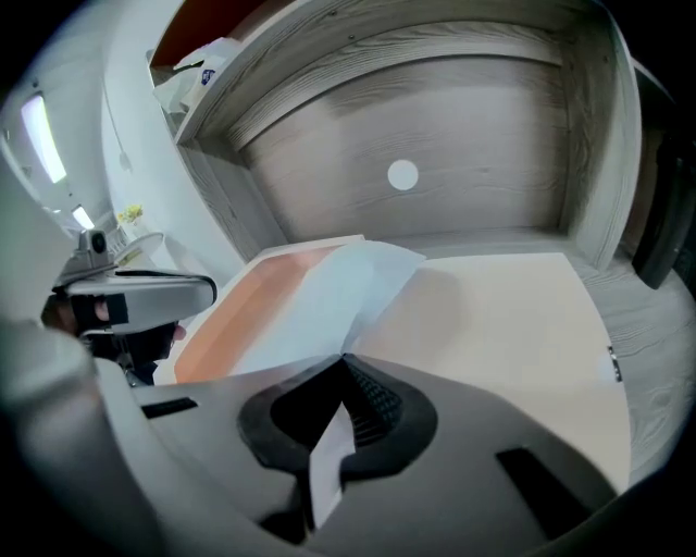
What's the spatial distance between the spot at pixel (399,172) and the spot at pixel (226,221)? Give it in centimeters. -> Around 32.4 centimeters
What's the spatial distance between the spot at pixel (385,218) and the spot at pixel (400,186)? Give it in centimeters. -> Around 6.4 centimeters
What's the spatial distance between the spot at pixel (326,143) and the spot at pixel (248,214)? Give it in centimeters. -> Around 21.4 centimeters
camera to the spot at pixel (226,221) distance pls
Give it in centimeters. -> Around 26.5 centimeters
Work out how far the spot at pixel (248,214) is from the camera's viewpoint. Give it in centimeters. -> Around 30.7 centimeters
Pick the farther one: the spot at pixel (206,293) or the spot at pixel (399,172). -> The spot at pixel (399,172)
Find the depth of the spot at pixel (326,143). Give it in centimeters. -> Around 22.9 centimeters
